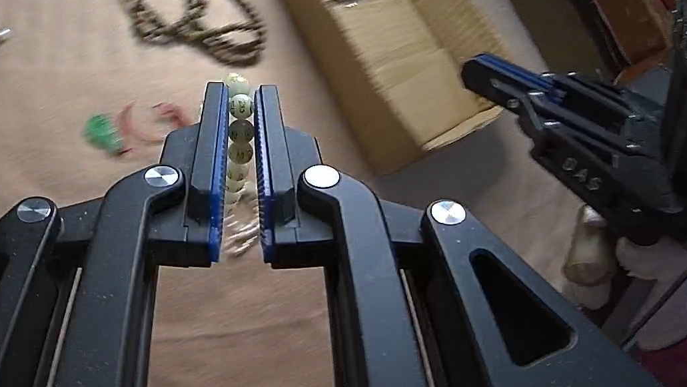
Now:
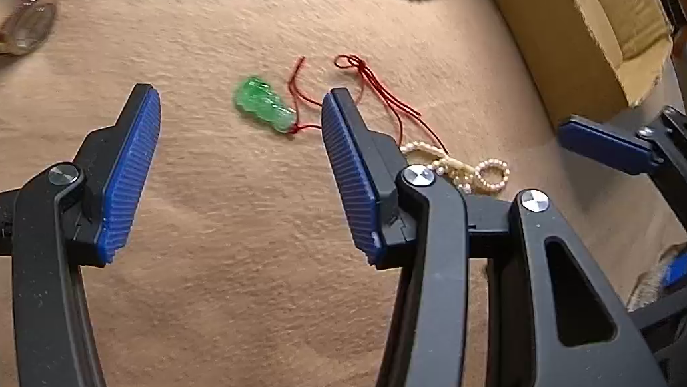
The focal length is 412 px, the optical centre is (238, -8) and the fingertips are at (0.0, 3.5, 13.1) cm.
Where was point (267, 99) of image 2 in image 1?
[106, 131]
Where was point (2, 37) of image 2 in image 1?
out of view
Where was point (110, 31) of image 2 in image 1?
[11, 80]
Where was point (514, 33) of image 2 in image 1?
[331, 92]
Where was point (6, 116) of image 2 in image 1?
out of view
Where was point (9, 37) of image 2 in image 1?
out of view
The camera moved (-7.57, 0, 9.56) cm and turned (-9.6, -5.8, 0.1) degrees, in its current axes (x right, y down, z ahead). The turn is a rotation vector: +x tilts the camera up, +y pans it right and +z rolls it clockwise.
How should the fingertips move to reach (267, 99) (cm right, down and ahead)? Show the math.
Same point in image 1: (106, 131)
Lens distortion: too large to triangulate
Estimated depth ≈ 18.3 cm
Right of the camera ≈ 1.4 cm
Down from the camera ≈ 4.9 cm
From the fingertips = (right, down, depth) - fingertips = (1.4, 4.9, 18.3) - (0.0, 3.5, 13.1) = (1.4, 1.4, 5.2) cm
Would the fingertips close on that exact spot? no
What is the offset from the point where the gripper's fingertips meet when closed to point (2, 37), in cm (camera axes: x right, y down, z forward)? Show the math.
Same point in image 1: out of view, so can't triangulate
Estimated depth ≈ 15.3 cm
Right of the camera ≈ -9.9 cm
Down from the camera ≈ 1.9 cm
From the fingertips = (right, down, depth) - fingertips = (-9.9, 1.9, 15.3) - (0.0, 3.5, 13.1) = (-9.9, -1.6, 2.2) cm
Would the fingertips close on that exact spot? no
